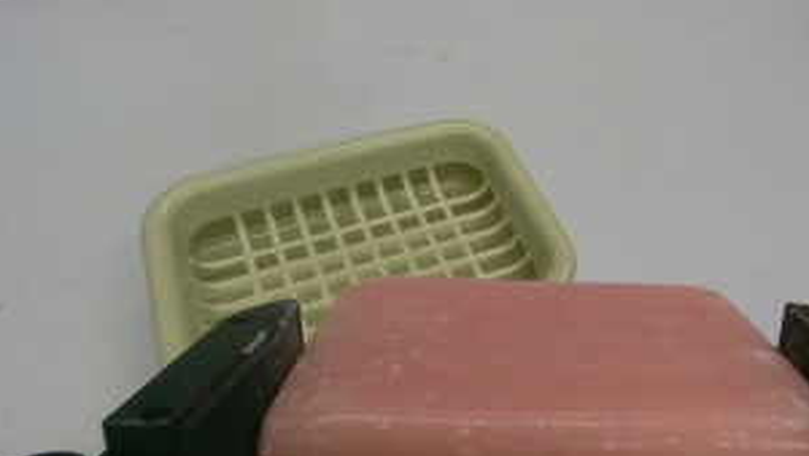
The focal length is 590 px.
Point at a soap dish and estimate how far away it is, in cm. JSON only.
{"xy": [354, 233], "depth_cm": 19.9}
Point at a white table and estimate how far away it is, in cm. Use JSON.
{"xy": [721, 87], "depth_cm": 28.6}
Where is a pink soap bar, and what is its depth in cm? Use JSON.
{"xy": [562, 424], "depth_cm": 6.8}
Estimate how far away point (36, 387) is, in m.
0.177
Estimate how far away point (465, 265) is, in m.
0.193
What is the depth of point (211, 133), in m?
0.242
